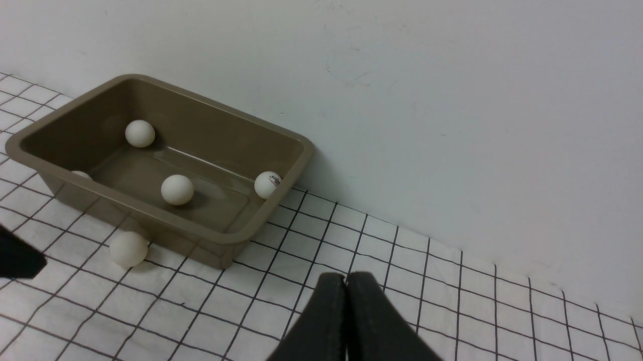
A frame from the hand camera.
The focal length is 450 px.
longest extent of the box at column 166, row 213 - 30.2 cm
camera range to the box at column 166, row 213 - 48.1 cm
